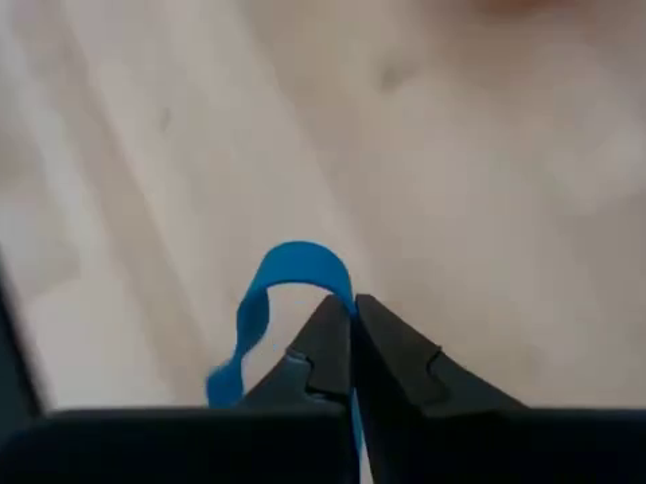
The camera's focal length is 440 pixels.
> please estimate depth for pixel (176, 84)
Give it in cm.
24.6 cm
> Check whether the distance from the camera to pixel (156, 448) exceeds 2 cm.
yes
> What distance is there between pixel (315, 223) and pixel (622, 378) in cm?
15.4 cm
> What's the distance from my viewpoint to pixel (315, 223) in cm?
22.3 cm
> From the camera's point of view, is pixel (573, 229) or pixel (160, 317) farther away?
pixel (160, 317)
